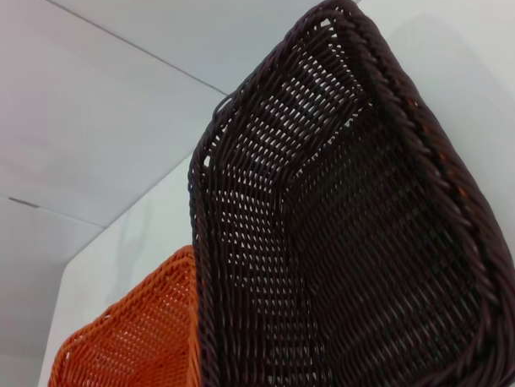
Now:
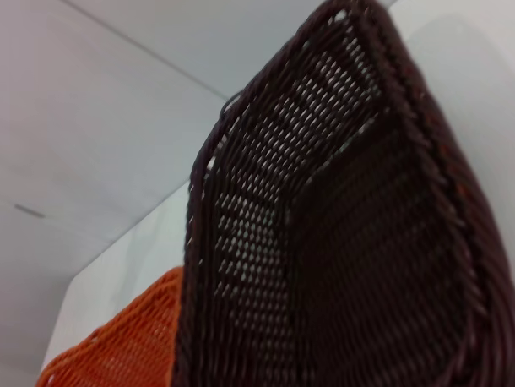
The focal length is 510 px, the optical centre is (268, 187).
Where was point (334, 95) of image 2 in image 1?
[321, 94]
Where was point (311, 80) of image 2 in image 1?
[298, 82]
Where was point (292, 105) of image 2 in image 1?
[281, 105]
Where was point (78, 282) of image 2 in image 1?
[72, 267]
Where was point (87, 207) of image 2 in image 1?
[81, 196]
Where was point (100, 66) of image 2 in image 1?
[94, 65]
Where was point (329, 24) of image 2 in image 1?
[315, 30]
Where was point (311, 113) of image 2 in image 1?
[300, 111]
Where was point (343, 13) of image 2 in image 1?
[328, 21]
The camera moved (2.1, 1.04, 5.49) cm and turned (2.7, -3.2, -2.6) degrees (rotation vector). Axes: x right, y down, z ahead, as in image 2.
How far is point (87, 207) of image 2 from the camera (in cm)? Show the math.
In image 1: (81, 196)
Lens distortion: small
Corrected for the turn = (81, 196) rotated by (-2.7, 3.2, 2.6) degrees = (112, 212)
Disparity in x = 112 − 87 = 25 px
Pixels from centre = 112 − 268 = -156 px
Depth = (focal length × move right − pixels from centre × move ahead) / disparity = (510 × 2.1 − (-156) × 5.49) / 25 = (1071 − (-856.44)) / 25 = 1927.44 / 25 = 77.1 cm
